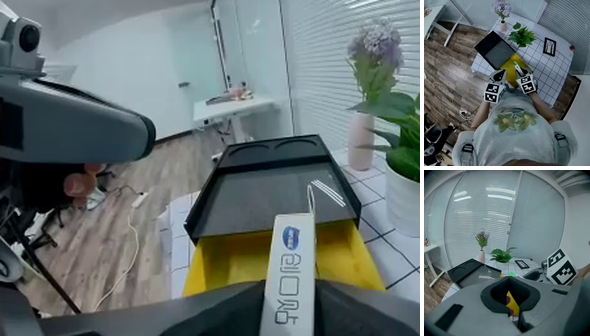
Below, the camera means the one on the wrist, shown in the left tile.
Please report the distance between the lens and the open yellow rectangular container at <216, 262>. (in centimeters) 25.6cm.
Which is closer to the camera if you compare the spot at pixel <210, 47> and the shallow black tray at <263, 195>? The shallow black tray at <263, 195>.
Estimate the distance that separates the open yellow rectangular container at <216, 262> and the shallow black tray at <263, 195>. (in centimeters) 11.2cm.
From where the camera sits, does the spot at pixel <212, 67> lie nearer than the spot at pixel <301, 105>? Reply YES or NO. NO.
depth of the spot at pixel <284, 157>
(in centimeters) 32.2cm.
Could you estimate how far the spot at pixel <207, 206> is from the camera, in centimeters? 28.9cm.
